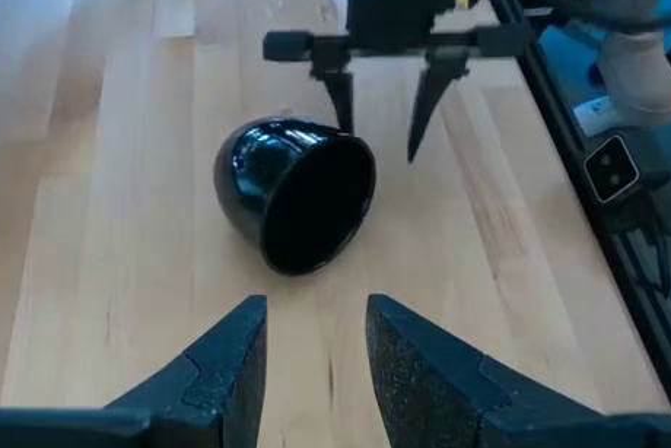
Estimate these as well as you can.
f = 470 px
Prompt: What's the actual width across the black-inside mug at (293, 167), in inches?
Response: 4.8 in

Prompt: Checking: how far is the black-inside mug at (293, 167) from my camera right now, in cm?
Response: 30.0 cm

